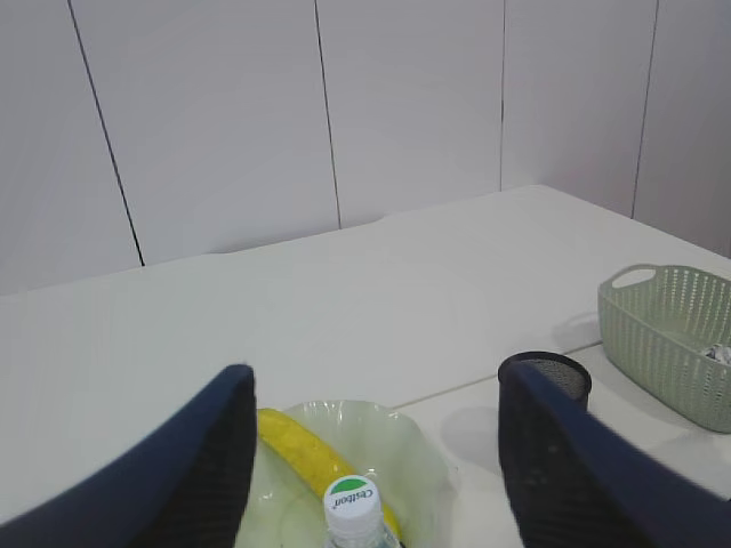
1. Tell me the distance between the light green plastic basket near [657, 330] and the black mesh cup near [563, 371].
Estimated: 0.135 m.
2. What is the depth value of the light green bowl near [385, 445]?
The depth is 0.555 m.
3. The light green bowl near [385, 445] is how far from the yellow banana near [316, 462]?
roughly 0.070 m
